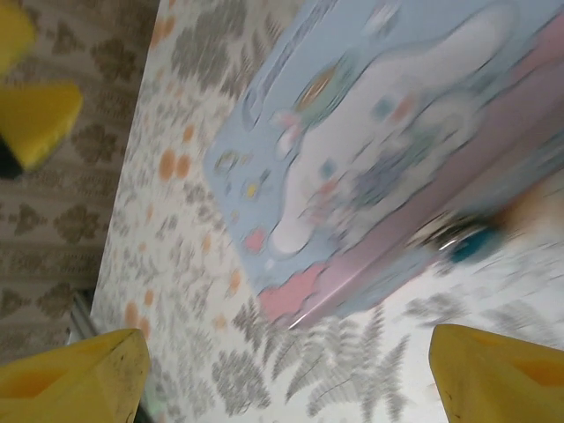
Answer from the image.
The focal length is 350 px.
Input: Going 47 mm along the direction the fingers point: short of the box at (390, 115) still?
(1) Yes
(2) No
Output: (1)
Input: Is the gripper's aim off the box at (390, 115) by no more than 30 mm?
(1) No
(2) Yes
Output: (1)
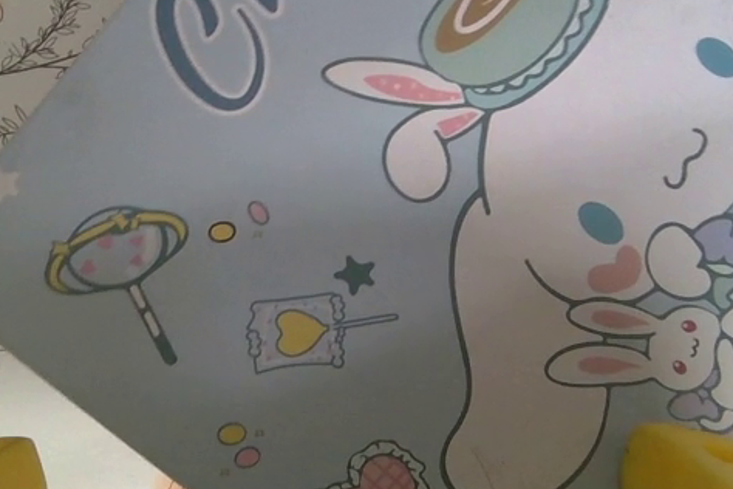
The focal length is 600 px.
Input: Going 57 mm along the direction the fingers point: short of the white cartoon dog at (625, 146) still?
(1) Yes
(2) No
Output: (2)
Input: Is the gripper's aim off the white cartoon dog at (625, 146) by no more than 44 mm?
(1) No
(2) Yes
Output: (1)
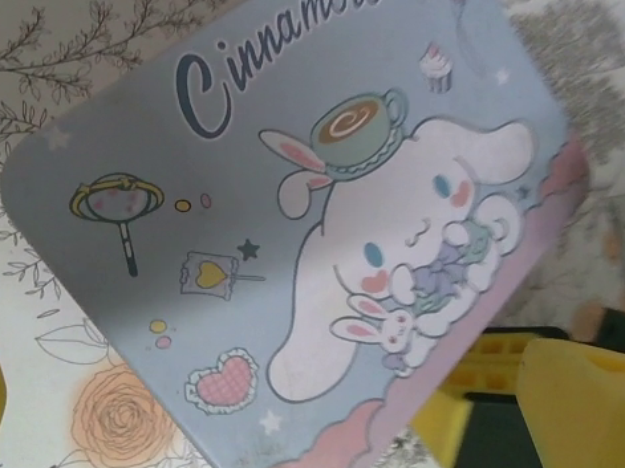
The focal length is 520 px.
Input: Going 100 mm along the direction the fingers point: short of the white cartoon dog at (385, 224) still?
(1) No
(2) Yes
Output: (1)
Input: Is the gripper's aim off the white cartoon dog at (385, 224) by no more than 20 mm?
(1) No
(2) Yes
Output: (1)
